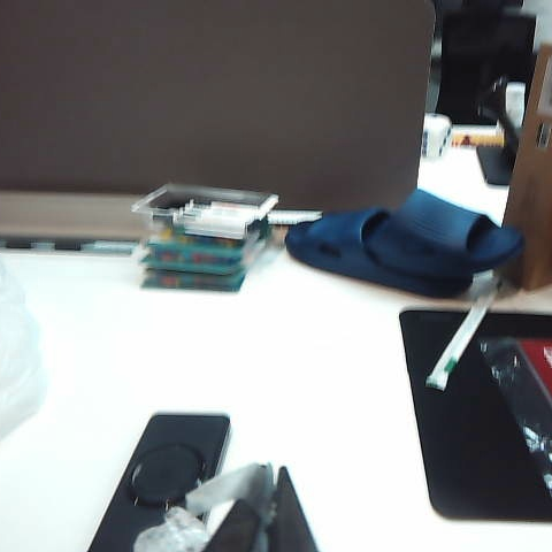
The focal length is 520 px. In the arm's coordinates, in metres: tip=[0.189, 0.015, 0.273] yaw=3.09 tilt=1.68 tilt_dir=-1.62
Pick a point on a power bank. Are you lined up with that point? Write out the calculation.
Power bank: at (166, 478)
Spot straight below the gripper: below the picture
Error right in the picture ~ -0.111 m
Error up in the picture ~ 0.213 m
Picture right, in the arm's axes = (cos(yaw), sin(yaw)) = (cos(3.09), sin(3.09)) = (-0.999, 0.052)
Picture up, in the arm's axes = (-sin(yaw), cos(yaw)) = (-0.052, -0.999)
Move = error right * picture right + error up * picture up = -0.111 * (-0.999, 0.052) + 0.213 * (-0.052, -0.999) = (0.100, -0.219) m
New position = tip + move = (0.189, 0.015) + (0.100, -0.219) = (0.289, -0.204) m
Length of the move = sqrt(0.100**2 + (-0.219)**2) = 0.241 m
Lined up (within 0.02 m)? 0.241 >= 0.02, so no
